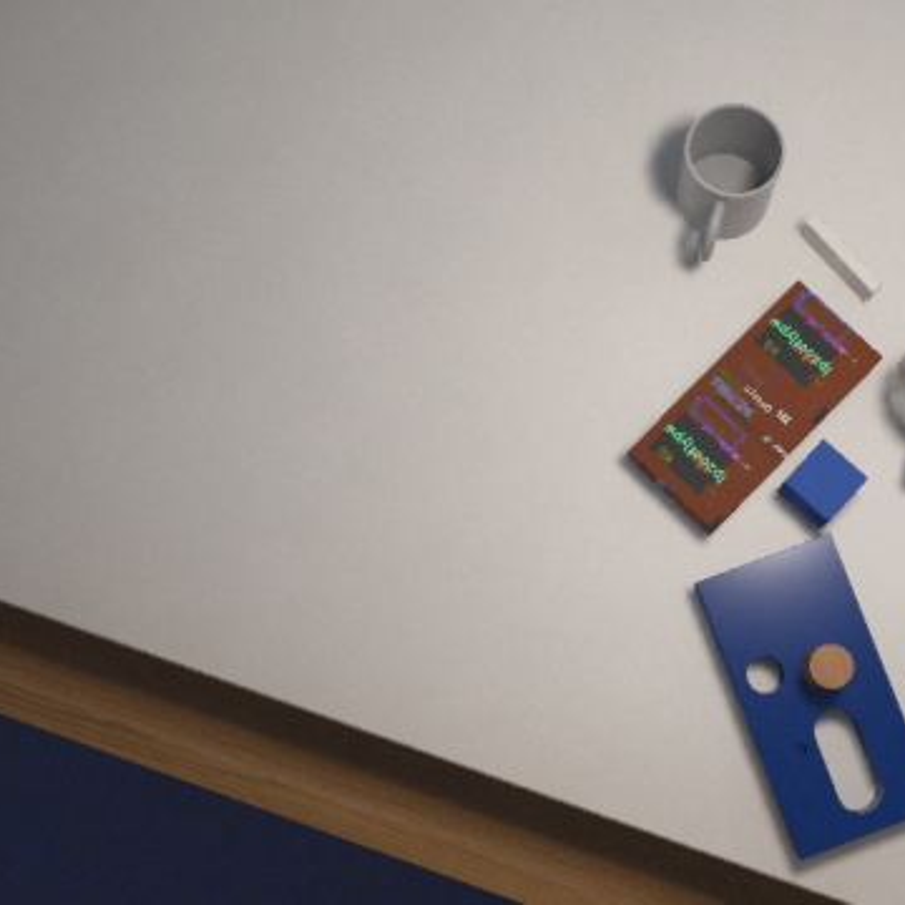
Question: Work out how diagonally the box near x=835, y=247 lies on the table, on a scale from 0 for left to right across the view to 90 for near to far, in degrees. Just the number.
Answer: 50

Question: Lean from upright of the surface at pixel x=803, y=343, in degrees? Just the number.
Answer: 90

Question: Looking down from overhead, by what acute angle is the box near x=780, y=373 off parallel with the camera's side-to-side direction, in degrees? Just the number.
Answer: 44

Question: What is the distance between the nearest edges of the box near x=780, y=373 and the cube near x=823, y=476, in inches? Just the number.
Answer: 0.4

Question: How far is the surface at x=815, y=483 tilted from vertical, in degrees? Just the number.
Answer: 89

